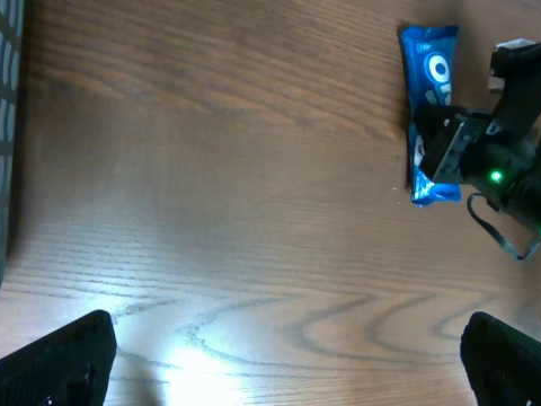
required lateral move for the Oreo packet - Right
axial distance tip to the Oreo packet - 35.9 cm
